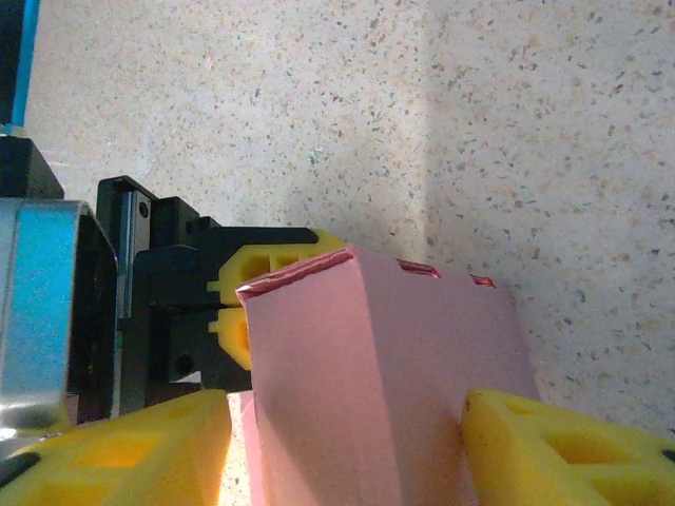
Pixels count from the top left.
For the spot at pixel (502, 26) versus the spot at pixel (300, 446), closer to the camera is the spot at pixel (300, 446).
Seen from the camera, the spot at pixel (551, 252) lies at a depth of 157 mm.
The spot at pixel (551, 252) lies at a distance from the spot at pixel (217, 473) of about 137 mm.
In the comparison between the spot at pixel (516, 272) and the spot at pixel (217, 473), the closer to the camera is the spot at pixel (217, 473).
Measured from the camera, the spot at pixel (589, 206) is 149 mm away.
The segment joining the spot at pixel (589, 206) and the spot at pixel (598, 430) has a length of 104 mm.
